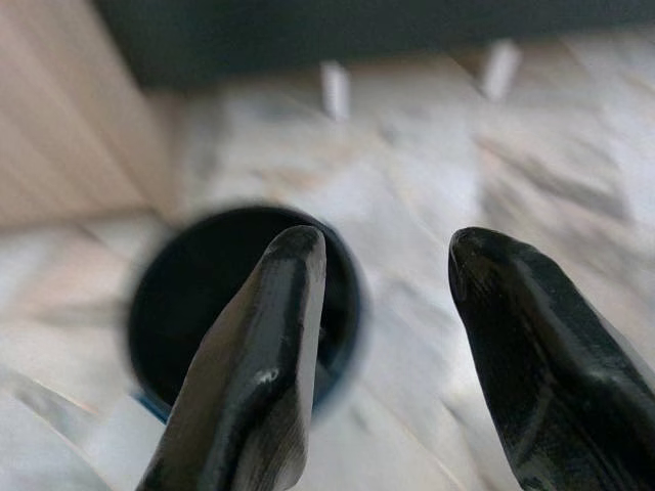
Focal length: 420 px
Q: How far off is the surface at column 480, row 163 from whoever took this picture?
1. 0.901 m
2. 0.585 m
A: 1. 0.901 m
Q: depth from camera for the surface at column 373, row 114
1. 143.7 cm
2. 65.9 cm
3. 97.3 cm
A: 3. 97.3 cm
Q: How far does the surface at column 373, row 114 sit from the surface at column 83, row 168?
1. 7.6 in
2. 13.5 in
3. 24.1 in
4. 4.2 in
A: 3. 24.1 in
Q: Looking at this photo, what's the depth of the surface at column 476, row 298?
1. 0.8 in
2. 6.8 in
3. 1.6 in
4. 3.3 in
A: 4. 3.3 in
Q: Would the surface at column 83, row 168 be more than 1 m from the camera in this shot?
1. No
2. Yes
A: 1. No
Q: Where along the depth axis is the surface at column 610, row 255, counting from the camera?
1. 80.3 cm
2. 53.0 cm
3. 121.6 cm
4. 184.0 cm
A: 1. 80.3 cm
